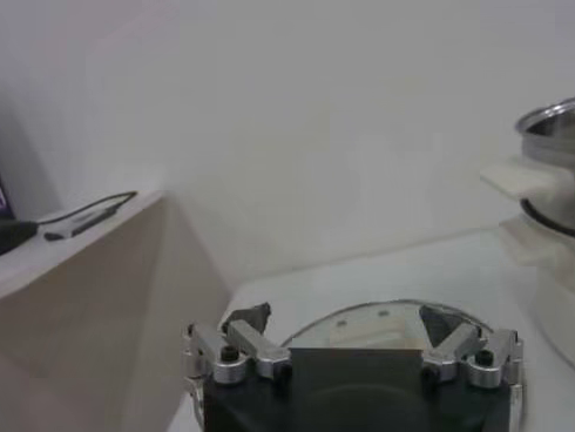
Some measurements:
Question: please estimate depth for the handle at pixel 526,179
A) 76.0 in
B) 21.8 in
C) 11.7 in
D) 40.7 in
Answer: C) 11.7 in

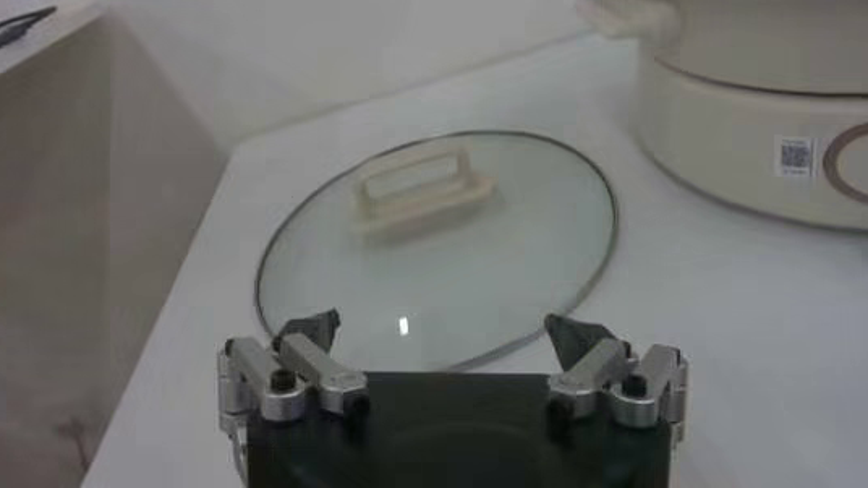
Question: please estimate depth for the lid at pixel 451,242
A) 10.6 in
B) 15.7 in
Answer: B) 15.7 in

